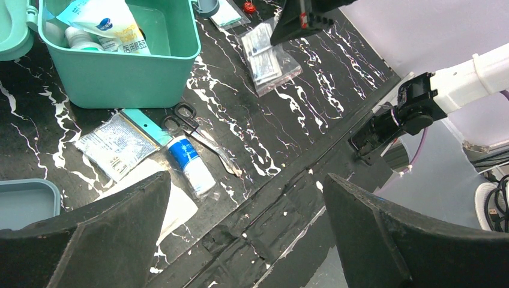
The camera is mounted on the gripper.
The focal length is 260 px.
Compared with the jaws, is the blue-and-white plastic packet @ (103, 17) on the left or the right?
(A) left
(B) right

A

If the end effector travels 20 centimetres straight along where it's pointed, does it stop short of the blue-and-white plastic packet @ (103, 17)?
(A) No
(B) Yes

B

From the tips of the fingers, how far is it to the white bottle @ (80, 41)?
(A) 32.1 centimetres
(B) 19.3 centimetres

A

